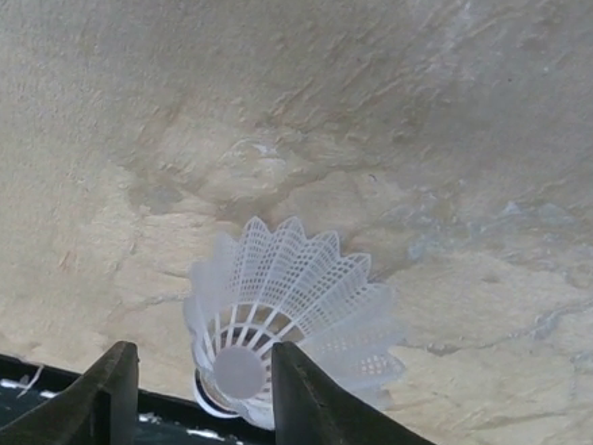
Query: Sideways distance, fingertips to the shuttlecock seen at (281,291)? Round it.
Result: 1 in to the right
